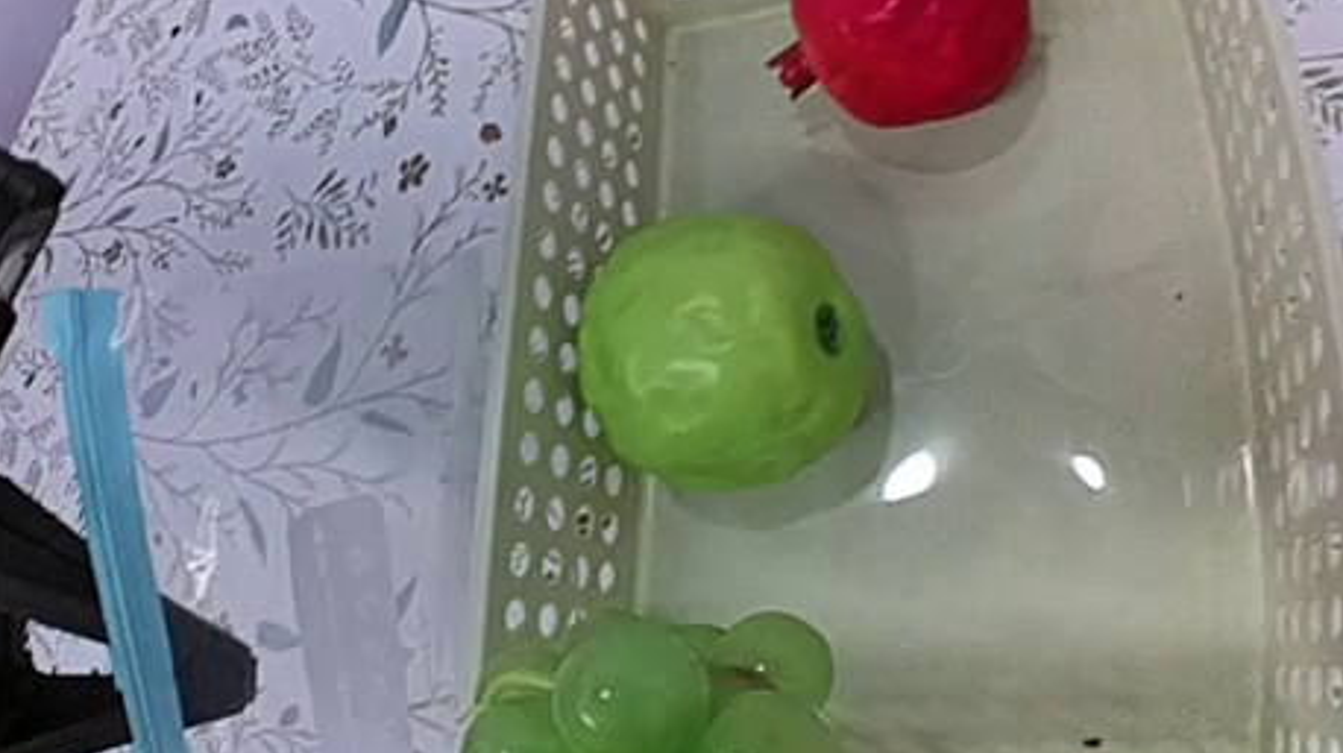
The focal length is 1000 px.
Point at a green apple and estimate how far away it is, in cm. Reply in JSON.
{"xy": [728, 364], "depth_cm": 24.3}
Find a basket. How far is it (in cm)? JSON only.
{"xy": [1086, 555], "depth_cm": 25.0}
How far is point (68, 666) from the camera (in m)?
0.444
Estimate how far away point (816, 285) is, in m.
0.252
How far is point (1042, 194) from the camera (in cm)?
28.3
